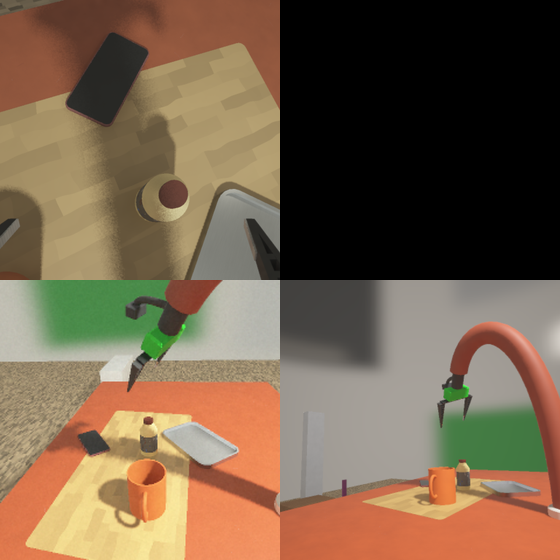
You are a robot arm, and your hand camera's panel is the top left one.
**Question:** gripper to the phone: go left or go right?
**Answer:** left

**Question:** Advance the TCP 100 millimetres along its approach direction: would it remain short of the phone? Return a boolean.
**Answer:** true

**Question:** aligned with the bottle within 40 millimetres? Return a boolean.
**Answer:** false

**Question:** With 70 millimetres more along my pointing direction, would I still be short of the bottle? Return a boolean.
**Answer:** true

